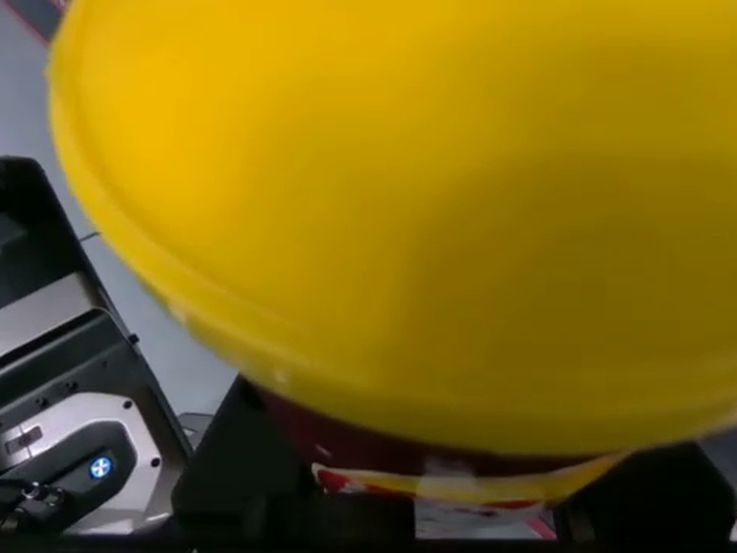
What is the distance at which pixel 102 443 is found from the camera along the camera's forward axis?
525 mm

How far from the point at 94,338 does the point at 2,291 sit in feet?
0.335

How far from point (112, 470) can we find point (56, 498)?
0.170 feet

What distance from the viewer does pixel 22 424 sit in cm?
50.7

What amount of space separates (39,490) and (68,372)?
4.45 inches

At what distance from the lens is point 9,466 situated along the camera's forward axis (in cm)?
49.6

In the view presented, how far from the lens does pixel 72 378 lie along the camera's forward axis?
526mm

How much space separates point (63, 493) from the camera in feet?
1.661

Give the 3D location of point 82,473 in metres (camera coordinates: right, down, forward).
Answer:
(-0.288, 0.199, 0.517)

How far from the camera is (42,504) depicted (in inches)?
19.56

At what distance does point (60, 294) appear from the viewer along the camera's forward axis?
0.522 metres

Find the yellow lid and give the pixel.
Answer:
(478, 215)

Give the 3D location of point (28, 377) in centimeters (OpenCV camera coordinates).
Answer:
(-33.2, 9.8, 50.4)

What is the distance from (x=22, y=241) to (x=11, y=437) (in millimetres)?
197

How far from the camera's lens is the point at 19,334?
0.500 m
